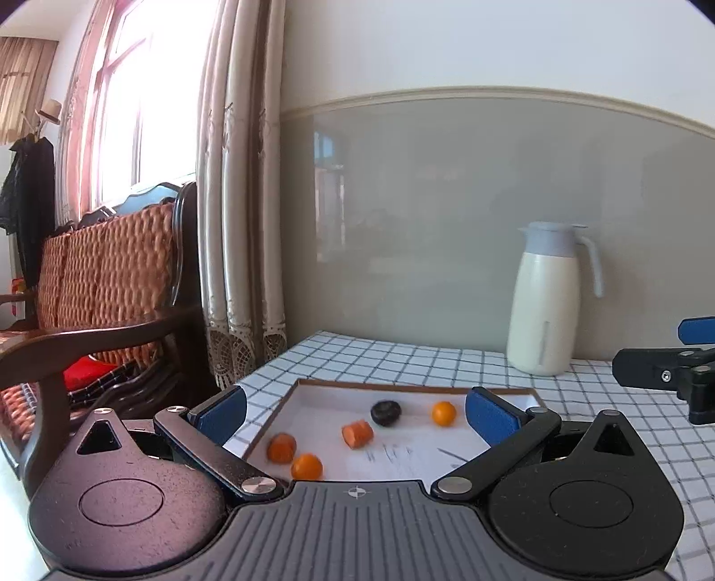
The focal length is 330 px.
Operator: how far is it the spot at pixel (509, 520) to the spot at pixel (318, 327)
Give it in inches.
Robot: 31.2 in
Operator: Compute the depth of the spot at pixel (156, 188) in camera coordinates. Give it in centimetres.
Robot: 88.2 cm
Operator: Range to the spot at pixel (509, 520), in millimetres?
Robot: 47 mm
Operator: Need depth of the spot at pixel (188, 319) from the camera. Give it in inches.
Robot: 30.0 in
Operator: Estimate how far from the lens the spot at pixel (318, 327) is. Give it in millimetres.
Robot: 829 mm
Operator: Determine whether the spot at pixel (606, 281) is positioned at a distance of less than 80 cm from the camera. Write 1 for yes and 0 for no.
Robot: 1
